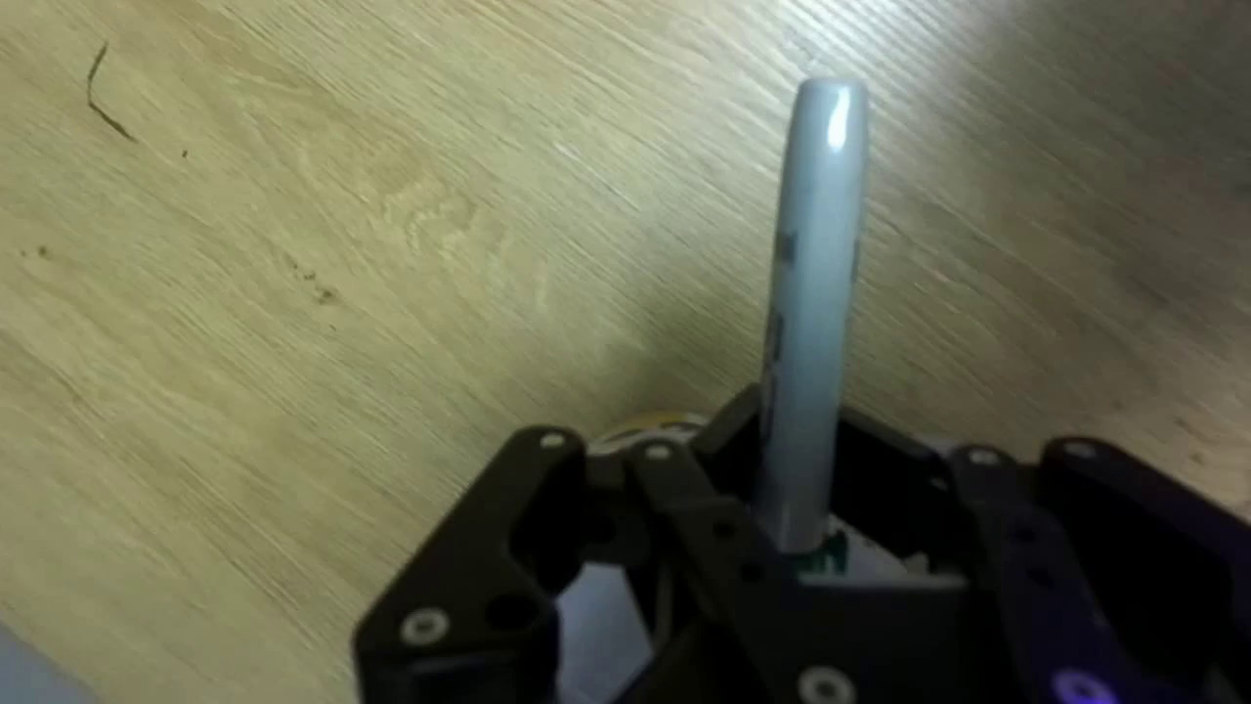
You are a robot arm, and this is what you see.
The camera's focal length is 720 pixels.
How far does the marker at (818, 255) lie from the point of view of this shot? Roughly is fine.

roughly 0.13 m

